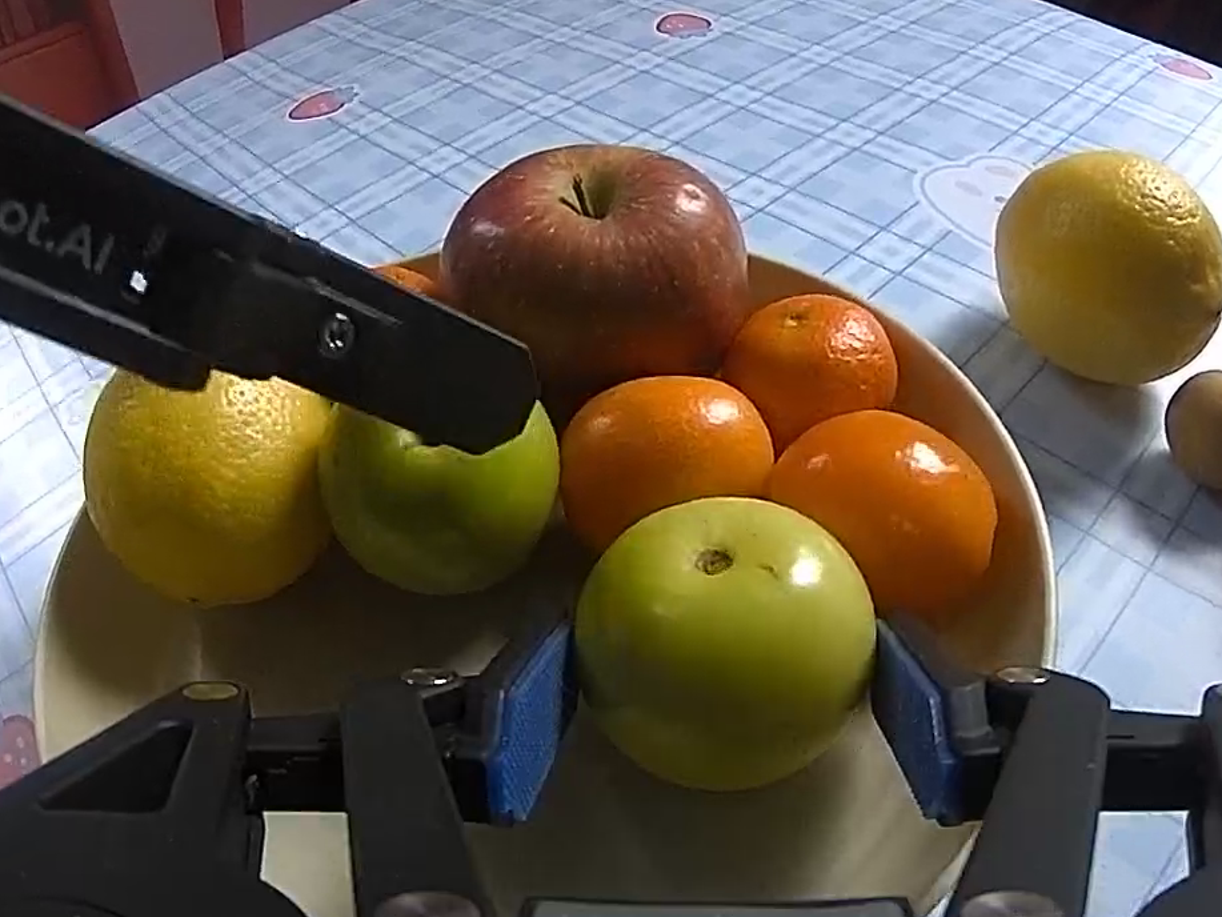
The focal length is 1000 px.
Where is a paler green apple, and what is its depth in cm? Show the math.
Location: (721, 616)
Opposite edges: (575, 643), (873, 643)
Apparent size = 873 - 575 = 298 px
True size ≈ 4.0 cm
Distance from the camera = focal length · true size / apparent size = 1000 · 4.0 / 298 = 13.4 cm
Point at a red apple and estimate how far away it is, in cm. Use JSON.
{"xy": [609, 255], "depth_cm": 18.9}
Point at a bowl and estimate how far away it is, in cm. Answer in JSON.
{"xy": [840, 827], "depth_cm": 15.2}
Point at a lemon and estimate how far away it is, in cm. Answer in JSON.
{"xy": [1113, 261], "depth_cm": 20.8}
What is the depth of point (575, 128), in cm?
34.6
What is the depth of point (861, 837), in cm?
14.9
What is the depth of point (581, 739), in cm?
16.6
